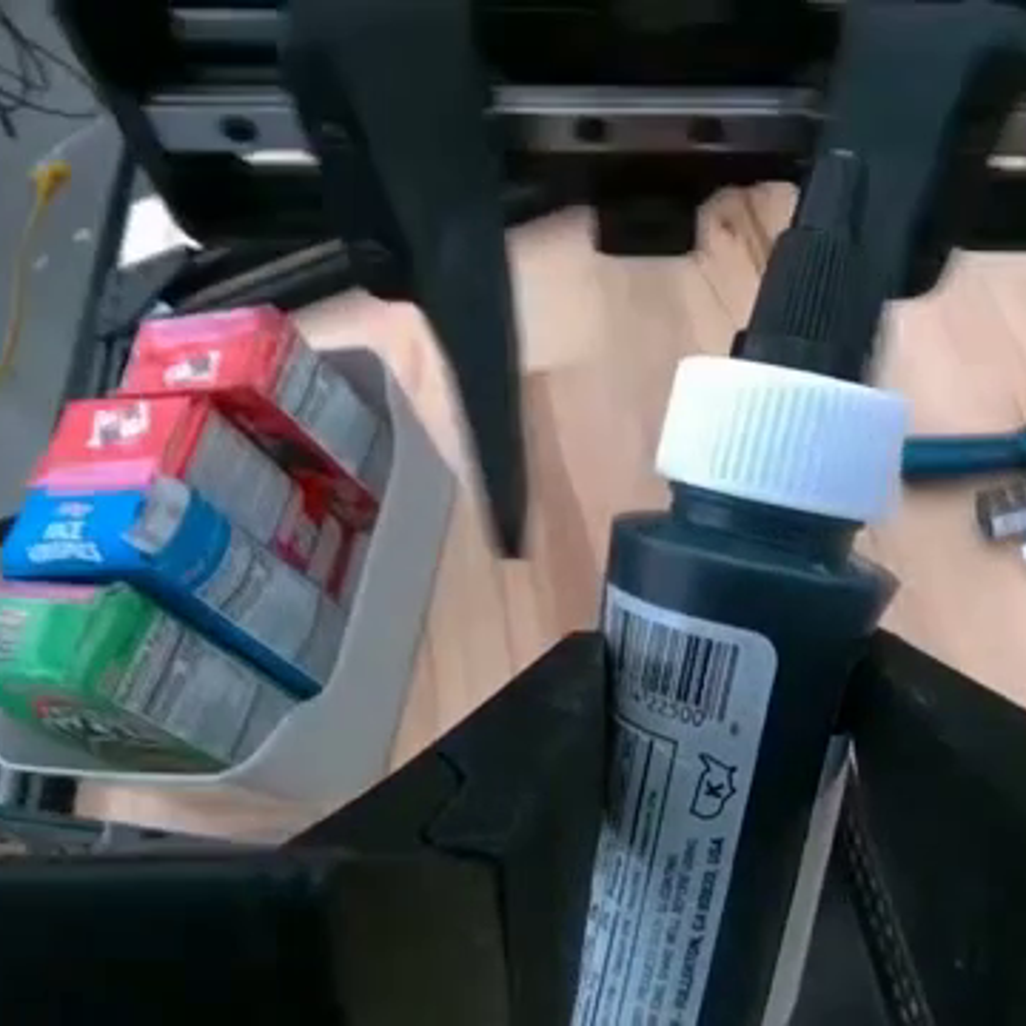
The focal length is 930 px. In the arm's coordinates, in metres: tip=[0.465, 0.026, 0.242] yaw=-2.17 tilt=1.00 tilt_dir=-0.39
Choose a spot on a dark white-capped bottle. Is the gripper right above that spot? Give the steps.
Dark white-capped bottle: at (733, 671)
Spot straight below the gripper: (734, 683)
Offset right in the image ≈ 0.004 m
Offset up in the image ≈ -0.007 m
Image right, in the arm's axes = (cos(yaw), sin(yaw)) = (cos(-2.17), sin(-2.17)) = (-0.564, -0.826)
Image up, in the arm's axes = (-sin(yaw), cos(yaw)) = (0.826, -0.564)
Move = offset right * image right + offset up * image up = 0.004 * (-0.564, -0.826) + (-0.007) * (0.826, -0.564) = (-0.008, 0.001) m
New position = tip + move = (0.465, 0.026) + (-0.008, 0.001) = (0.457, 0.027) m
Distance to move = sqrt((-0.008)^2 + 0.001^2) = 0.008 m
Lined up (within 0.02 m)? 0.008 < 0.02, so yes
